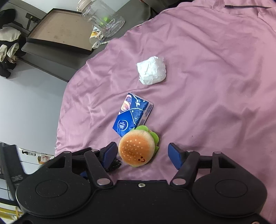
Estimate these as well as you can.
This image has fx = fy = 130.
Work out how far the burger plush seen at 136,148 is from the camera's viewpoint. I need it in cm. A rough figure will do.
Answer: 16
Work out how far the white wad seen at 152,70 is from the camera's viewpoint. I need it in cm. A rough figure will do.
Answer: 19
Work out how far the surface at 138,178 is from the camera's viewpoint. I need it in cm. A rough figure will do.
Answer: 18
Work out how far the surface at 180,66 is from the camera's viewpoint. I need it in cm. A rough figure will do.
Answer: 19
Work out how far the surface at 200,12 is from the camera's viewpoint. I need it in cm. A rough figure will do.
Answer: 18
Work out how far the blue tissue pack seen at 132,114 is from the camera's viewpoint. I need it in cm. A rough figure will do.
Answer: 20
